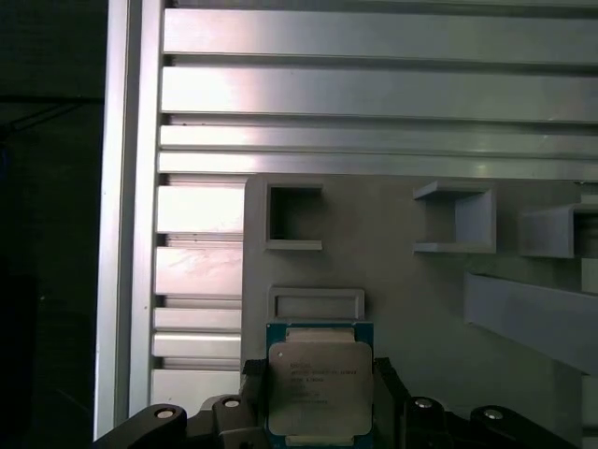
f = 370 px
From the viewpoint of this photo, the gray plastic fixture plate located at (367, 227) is 9.3 inches away.
